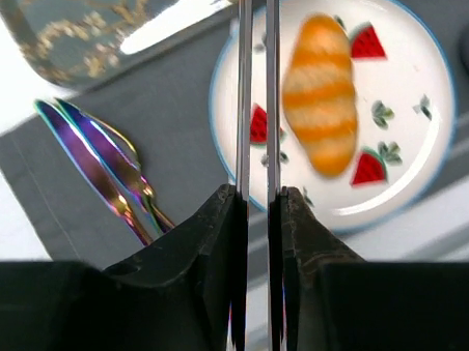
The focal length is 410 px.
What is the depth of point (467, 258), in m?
0.376
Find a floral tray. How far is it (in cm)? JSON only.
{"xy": [71, 19], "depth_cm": 34.5}
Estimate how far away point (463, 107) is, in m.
0.360
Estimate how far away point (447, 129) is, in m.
0.345
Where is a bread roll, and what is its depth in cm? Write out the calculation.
Position in the image: (318, 84)
Opposite edges: (312, 16), (325, 175)
Size in the image = √((325 − 312)² + (175 − 16)²) = 160 px
True size ≈ 12.9 cm
Distance = focal length × true size / size in the image = 410 × 12.9 / 160 = 33.1 cm
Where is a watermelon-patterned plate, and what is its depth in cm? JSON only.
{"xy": [405, 99], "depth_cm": 35.3}
